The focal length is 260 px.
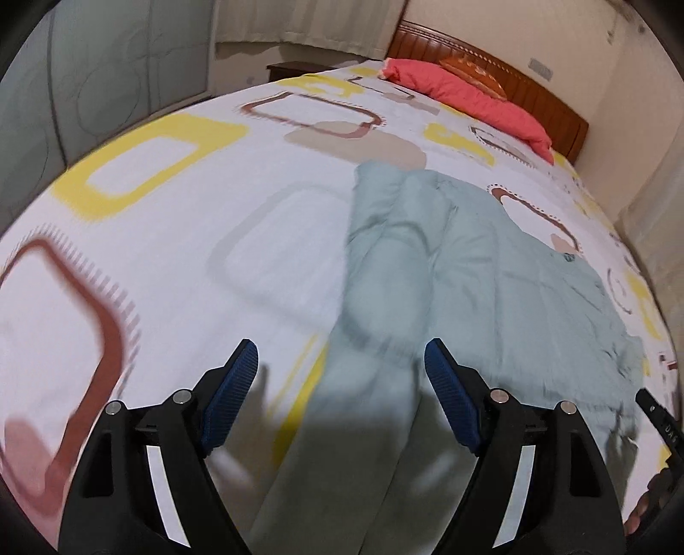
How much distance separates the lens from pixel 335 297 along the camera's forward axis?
18.0cm

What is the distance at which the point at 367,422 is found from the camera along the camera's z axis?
0.112 m

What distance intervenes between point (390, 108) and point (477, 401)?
2.171ft

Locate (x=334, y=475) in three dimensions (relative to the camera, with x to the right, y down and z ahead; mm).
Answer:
(-4, 90, 95)

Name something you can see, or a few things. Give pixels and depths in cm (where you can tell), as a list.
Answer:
- wardrobe (106, 85)
- patterned bed sheet (180, 256): 16.7 cm
- pale green puffer jacket (491, 277): 18.3 cm
- dark nightstand (295, 71): 111.5 cm

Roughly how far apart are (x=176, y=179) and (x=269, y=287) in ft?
0.540

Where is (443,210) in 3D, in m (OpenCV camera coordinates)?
(0.089, -0.058, 0.217)

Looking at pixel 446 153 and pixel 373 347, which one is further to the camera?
pixel 446 153

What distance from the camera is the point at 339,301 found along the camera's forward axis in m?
0.179

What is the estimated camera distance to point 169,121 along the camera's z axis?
29.9cm

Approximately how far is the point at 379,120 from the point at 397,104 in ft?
0.723

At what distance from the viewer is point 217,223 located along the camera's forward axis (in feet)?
0.636

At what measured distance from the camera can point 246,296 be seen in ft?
0.537

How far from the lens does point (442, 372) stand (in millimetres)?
93

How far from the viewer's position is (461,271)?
7.15 inches

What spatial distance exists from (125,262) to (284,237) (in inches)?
5.17

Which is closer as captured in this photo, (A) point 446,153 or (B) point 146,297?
(B) point 146,297

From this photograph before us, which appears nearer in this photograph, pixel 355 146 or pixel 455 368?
pixel 455 368
